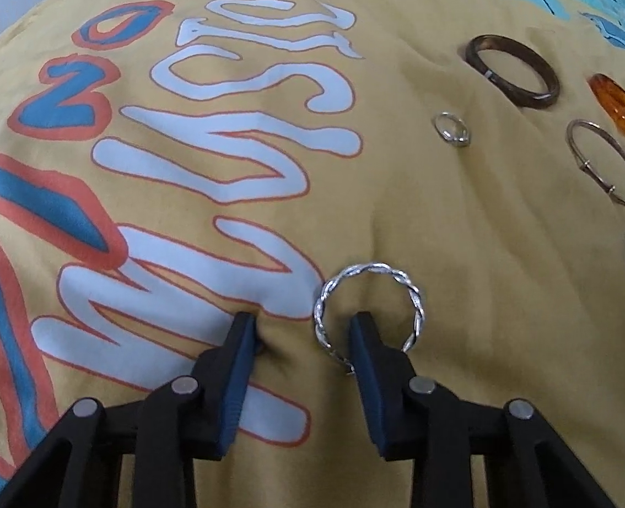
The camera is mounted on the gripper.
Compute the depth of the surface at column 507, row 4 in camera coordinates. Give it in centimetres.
It's about 22.7 centimetres away.
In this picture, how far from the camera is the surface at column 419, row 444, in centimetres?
The surface at column 419, row 444 sits about 6.5 centimetres away.
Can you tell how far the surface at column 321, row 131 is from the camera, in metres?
Depth: 0.137 metres.
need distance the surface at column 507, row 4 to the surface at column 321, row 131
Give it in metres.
Roughly 0.289 metres in a straight line.
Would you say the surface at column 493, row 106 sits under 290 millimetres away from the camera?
Yes.
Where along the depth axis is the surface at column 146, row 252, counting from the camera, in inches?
4.1 inches or so.
